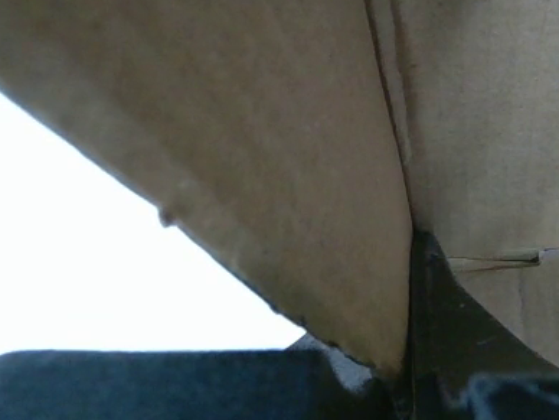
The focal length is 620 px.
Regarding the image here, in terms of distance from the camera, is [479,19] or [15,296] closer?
[479,19]

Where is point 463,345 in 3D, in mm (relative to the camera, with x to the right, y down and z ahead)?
(25, 19, 83)

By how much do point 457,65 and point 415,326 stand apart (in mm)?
66

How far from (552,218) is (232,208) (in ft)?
0.43

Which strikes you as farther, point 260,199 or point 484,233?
point 484,233

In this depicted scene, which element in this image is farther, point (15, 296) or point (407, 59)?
point (15, 296)

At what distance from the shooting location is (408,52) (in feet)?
0.43

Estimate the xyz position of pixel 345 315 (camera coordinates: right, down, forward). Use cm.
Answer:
(0.9, 1.5, 8.8)

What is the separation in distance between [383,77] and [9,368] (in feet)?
0.37

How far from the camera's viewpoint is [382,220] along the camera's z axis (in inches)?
4.51

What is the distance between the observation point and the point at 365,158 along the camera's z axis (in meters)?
0.11

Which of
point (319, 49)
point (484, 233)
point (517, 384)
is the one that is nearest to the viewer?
point (517, 384)

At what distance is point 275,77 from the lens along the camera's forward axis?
86 millimetres

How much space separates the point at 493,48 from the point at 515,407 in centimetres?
11.2

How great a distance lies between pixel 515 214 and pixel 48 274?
0.13 meters

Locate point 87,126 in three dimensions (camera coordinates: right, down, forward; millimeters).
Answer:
(-16, -7, 58)

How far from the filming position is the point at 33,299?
0.19 metres

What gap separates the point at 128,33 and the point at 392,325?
55 mm

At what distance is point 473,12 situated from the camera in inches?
4.78

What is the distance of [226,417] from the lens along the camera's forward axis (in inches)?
1.35

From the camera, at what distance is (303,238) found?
0.277 feet

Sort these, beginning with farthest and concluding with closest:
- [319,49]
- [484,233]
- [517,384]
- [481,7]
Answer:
[484,233]
[481,7]
[319,49]
[517,384]

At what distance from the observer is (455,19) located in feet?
0.41
